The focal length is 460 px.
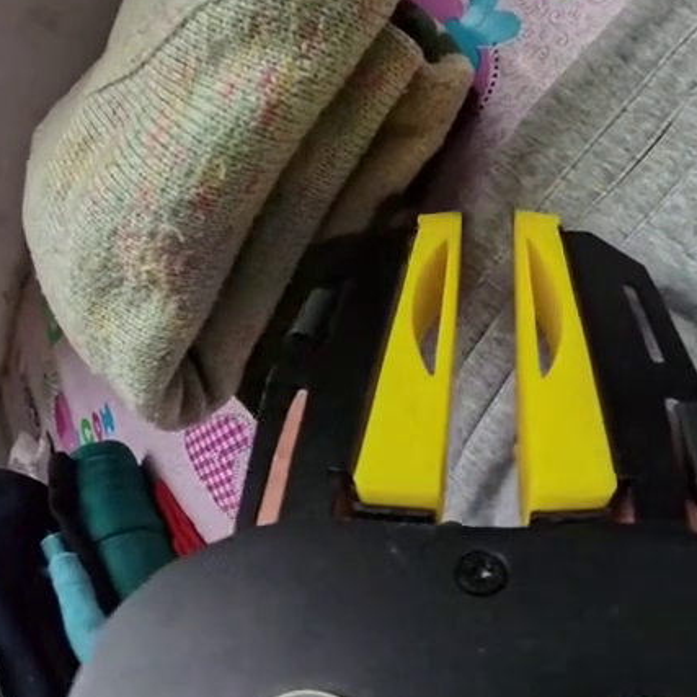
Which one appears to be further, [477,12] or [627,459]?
[477,12]

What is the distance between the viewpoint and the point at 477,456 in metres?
0.214

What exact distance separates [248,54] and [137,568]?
39.5 centimetres

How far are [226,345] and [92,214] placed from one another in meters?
0.079

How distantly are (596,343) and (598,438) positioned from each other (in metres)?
0.021

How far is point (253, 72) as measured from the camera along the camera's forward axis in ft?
0.420

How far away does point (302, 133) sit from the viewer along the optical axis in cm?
14.3

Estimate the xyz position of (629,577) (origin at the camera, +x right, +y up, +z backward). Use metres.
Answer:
(0.032, -0.031, -0.048)

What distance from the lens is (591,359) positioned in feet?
0.254

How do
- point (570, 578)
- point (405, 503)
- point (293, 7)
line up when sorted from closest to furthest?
point (570, 578)
point (405, 503)
point (293, 7)

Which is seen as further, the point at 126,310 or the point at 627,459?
the point at 126,310

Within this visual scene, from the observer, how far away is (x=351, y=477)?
0.075 metres

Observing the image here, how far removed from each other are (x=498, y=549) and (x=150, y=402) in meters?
0.171

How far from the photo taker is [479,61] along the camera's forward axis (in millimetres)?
185

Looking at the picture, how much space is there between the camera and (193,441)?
422mm

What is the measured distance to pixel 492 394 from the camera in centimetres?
20.5

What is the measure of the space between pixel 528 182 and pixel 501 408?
0.339ft

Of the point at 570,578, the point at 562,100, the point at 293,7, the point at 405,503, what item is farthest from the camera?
the point at 562,100

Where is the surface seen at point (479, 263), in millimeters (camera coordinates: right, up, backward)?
(59, 38, -200)

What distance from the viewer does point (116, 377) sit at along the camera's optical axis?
190 millimetres

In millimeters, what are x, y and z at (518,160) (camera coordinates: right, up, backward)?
(74, 82, -180)

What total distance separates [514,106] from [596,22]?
5.7cm

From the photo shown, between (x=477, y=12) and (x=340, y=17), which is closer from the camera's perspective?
(x=340, y=17)
